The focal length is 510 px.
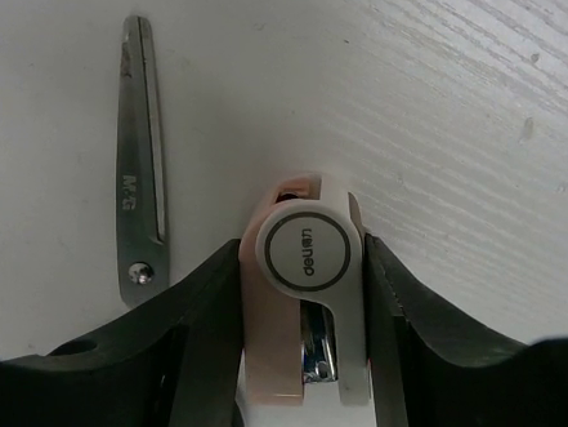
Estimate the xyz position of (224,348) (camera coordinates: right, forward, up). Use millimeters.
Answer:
(-13, 120, -31)

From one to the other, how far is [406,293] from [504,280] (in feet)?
0.221

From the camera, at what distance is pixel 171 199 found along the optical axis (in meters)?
0.149

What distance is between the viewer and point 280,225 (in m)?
0.122

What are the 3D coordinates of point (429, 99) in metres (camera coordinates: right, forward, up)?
(0.039, 0.134, 0.031)

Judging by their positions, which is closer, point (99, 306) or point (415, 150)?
point (415, 150)

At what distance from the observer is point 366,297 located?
13.4 centimetres

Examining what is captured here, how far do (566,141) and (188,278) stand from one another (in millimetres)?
107

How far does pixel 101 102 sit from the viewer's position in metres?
0.141

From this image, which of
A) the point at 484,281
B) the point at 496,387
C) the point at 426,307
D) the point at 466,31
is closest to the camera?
the point at 496,387

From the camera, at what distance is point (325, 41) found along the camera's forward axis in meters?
0.131

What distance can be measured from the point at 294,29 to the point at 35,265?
0.104 meters

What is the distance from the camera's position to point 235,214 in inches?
5.88

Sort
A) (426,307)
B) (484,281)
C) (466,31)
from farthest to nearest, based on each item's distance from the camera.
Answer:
(484,281), (466,31), (426,307)

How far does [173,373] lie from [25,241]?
0.319 ft

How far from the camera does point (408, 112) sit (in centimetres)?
13.6

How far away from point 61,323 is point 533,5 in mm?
166

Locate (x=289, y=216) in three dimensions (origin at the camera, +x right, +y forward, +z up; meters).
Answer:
(0.001, 0.122, -0.001)

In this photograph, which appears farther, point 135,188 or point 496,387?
point 135,188

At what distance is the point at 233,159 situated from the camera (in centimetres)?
14.4

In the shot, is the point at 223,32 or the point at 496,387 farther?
the point at 223,32

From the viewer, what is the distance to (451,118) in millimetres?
135

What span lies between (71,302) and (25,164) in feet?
0.145
